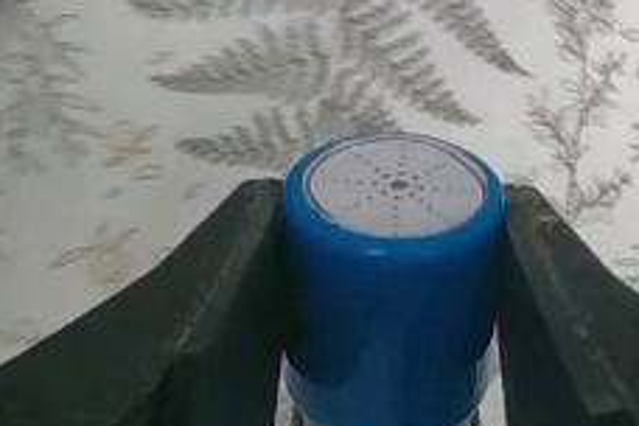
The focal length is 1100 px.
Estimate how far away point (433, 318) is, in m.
0.127
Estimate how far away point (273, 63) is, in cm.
28.1
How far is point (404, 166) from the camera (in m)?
0.137
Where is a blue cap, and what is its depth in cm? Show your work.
Position in the image: (393, 217)
Endpoints: (295, 290), (494, 290)
Size in the image = 494 - 295 = 199 px
True size ≈ 2.3 cm
Depth = focal length · true size / size in the image = 1100 · 2.3 / 199 = 12.7 cm
